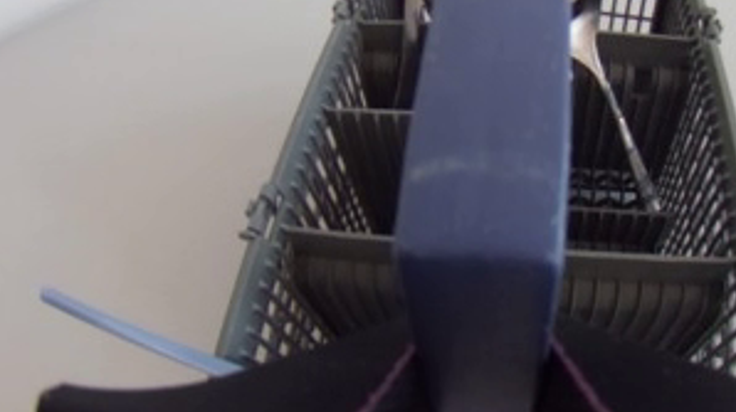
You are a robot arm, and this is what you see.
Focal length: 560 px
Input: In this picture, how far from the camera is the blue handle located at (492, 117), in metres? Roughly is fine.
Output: 0.06 metres
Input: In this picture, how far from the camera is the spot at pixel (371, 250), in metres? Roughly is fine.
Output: 0.17 metres
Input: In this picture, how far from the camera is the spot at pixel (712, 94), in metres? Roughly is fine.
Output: 0.18 metres
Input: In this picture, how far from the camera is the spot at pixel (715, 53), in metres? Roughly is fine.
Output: 0.17 metres
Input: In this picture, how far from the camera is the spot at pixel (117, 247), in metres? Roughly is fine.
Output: 0.33 metres
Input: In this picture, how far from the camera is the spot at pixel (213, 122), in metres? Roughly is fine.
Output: 0.37 metres
